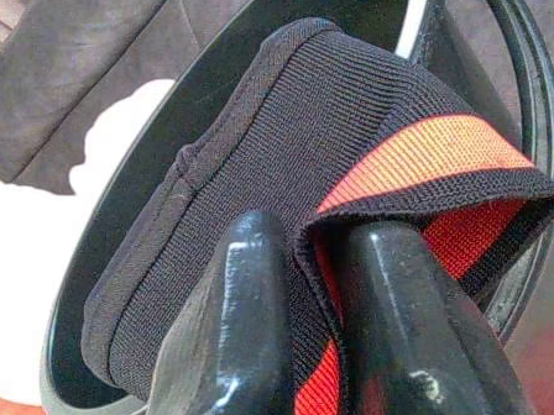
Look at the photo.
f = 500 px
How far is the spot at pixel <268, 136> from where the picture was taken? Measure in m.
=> Approximately 0.157 meters
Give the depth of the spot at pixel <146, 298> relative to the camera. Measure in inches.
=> Approximately 7.2 inches
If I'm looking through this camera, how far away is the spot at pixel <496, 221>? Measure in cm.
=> Approximately 8.9 centimeters
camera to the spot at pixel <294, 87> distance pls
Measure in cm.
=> Approximately 15.0 centimeters
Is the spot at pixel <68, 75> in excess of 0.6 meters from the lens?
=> Yes
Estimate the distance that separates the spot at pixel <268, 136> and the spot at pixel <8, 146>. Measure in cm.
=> Approximately 105.0 centimeters
